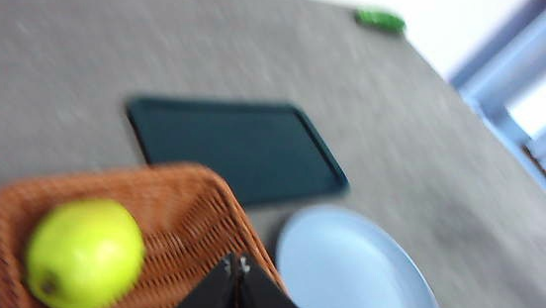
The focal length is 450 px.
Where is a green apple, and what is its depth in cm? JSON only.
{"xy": [85, 249], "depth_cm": 28.3}
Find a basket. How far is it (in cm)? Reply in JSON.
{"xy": [186, 211], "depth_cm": 40.9}
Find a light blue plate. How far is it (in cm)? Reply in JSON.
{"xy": [346, 273], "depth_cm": 49.5}
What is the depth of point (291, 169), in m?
0.562
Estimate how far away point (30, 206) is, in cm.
31.7
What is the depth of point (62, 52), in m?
0.509
